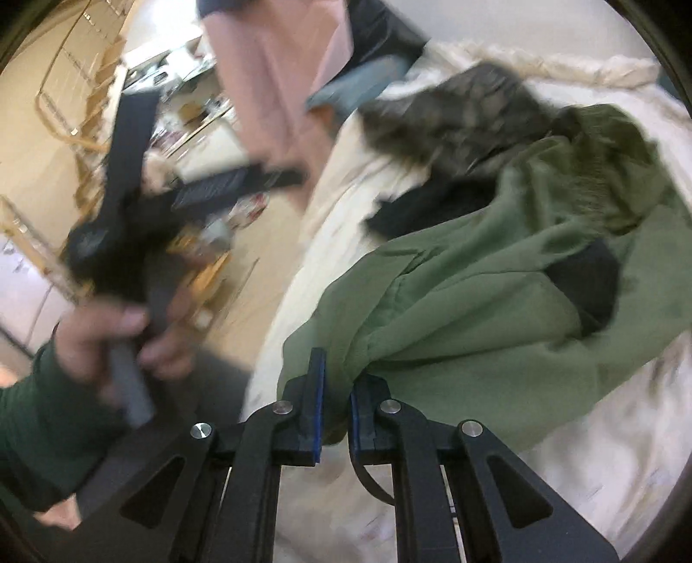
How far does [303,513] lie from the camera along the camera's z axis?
19.3 cm

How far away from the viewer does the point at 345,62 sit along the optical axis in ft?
1.486

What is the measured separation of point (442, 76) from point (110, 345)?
1.007 m

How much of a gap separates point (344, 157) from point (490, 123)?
0.917 feet

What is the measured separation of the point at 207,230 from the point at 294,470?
1.682 m

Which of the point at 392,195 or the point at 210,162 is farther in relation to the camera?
the point at 210,162

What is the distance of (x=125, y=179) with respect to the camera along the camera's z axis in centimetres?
8.7

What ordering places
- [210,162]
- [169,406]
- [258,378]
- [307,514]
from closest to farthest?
[169,406], [307,514], [258,378], [210,162]

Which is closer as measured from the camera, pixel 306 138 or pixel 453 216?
pixel 453 216

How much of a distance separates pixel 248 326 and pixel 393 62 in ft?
4.027

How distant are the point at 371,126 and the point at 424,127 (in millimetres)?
108

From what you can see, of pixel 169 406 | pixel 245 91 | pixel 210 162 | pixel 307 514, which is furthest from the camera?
pixel 210 162

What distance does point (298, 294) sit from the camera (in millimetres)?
375

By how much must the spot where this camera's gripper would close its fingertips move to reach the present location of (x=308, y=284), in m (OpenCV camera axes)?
(-0.041, -0.041, 0.246)

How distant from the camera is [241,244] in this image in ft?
5.557

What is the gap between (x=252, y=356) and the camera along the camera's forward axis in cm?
106.9

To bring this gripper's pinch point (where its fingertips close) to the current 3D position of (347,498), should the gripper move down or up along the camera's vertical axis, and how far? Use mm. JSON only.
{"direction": "down", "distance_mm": 159}

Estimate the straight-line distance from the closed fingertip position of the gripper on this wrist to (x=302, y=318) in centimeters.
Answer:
22.2

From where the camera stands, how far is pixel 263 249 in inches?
59.49

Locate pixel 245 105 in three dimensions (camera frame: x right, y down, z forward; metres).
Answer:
(-0.265, -0.530, 0.612)

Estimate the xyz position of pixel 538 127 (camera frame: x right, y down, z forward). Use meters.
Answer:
(0.287, -0.228, 0.242)

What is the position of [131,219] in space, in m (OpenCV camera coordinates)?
(-0.091, -0.030, 0.091)

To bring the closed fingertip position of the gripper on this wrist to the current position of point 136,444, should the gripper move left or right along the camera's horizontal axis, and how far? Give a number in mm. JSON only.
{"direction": "left", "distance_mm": 129}

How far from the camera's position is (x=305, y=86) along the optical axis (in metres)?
0.575

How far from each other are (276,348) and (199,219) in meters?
0.253

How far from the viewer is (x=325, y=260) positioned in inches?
15.24

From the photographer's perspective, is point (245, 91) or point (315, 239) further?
point (245, 91)
